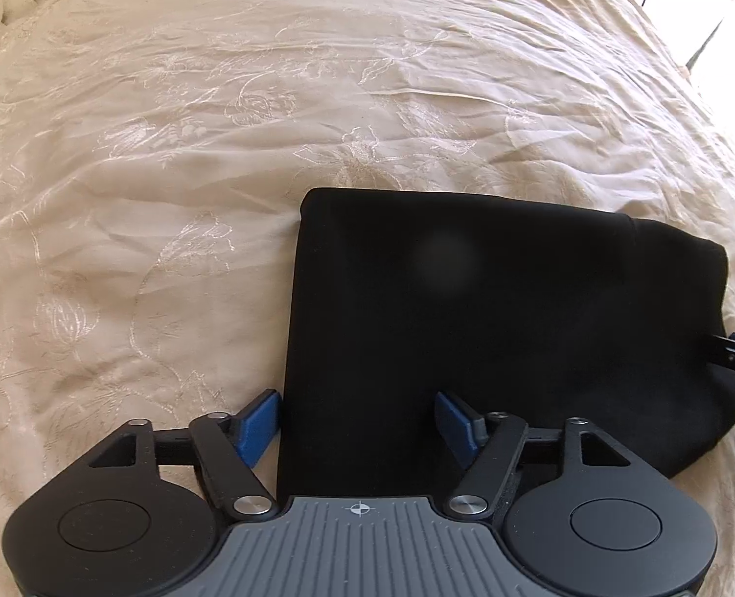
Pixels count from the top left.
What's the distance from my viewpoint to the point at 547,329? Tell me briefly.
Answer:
Looks like 0.152 m.
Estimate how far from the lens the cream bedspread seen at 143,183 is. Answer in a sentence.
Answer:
The cream bedspread seen at 143,183 sits about 0.188 m away.
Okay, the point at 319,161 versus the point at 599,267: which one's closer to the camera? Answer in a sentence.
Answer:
That would be the point at 599,267.
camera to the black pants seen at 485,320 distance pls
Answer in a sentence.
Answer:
I'd say 0.150 m.
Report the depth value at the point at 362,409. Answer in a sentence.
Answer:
It's about 0.137 m away.
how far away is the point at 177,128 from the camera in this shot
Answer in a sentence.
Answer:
The point at 177,128 sits about 0.217 m away.
